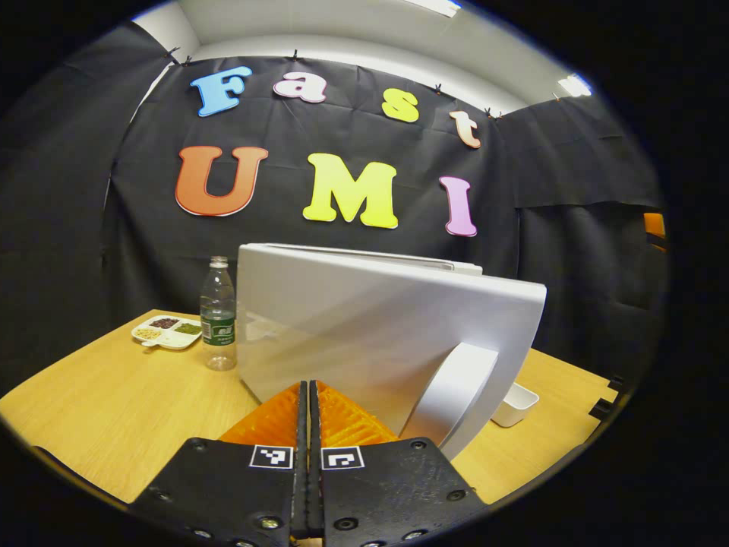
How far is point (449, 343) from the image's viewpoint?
4.93 inches

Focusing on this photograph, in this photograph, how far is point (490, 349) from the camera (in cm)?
11.3

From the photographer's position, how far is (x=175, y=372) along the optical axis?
10.82 inches

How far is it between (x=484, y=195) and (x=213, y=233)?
1.12m

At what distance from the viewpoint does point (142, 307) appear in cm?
53.4

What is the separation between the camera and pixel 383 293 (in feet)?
0.50

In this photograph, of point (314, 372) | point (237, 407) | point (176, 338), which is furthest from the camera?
point (176, 338)

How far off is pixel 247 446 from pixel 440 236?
933mm

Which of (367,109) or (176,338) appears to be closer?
(176,338)

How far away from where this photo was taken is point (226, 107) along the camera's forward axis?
59.2 cm

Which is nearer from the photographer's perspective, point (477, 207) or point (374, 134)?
point (374, 134)

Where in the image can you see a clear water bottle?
(219, 315)

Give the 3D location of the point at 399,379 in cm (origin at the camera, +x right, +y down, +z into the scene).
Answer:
(2.5, 7.5, 14.1)

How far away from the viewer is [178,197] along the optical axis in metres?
0.56

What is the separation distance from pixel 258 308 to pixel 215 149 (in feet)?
2.40

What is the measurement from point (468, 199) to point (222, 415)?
1.12m

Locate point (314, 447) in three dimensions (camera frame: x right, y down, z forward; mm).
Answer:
(-14, 74, 68)

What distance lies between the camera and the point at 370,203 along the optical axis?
839 mm

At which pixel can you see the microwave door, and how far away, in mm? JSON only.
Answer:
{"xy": [379, 327], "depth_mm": 152}
